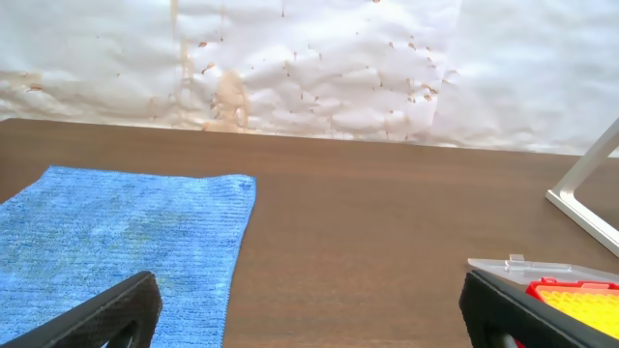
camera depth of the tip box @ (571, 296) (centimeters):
24.9
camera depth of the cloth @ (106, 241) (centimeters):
33.6
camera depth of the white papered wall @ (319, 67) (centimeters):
57.1
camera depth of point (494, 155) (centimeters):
62.1
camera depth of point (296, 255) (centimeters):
34.5
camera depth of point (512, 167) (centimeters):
57.8
